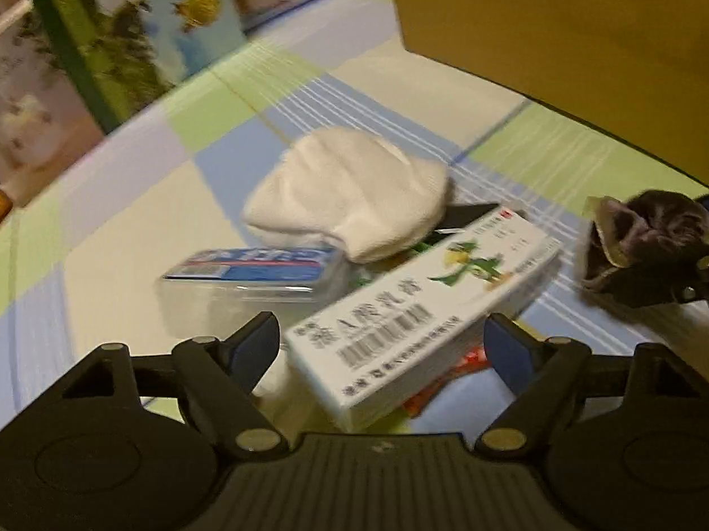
gripper aperture needed for the white cloth? In mm, please. A rough figure will do.
I'd put it at 95mm.
Based on this photo, what's the distance between the white cloth near (x=347, y=189) and the cardboard box near (x=654, y=29)? In mm, please. A rough figure will do.
That's roughly 194mm.
